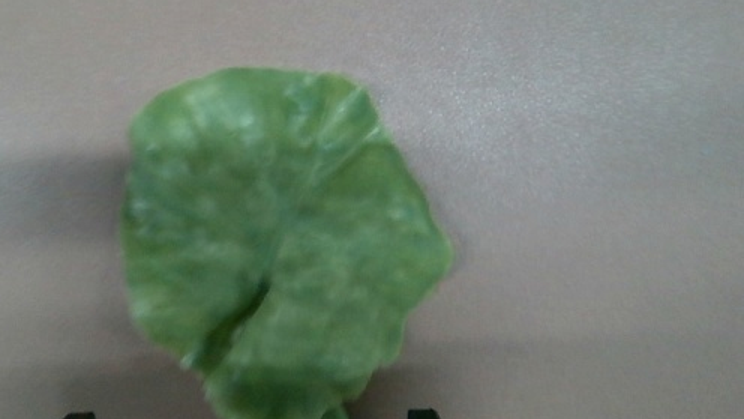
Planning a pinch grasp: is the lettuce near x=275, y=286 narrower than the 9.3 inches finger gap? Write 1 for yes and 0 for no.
1

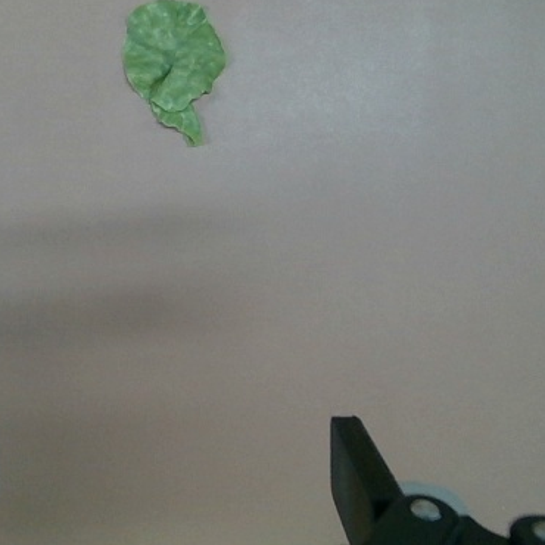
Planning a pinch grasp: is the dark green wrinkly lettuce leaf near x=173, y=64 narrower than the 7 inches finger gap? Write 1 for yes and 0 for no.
1

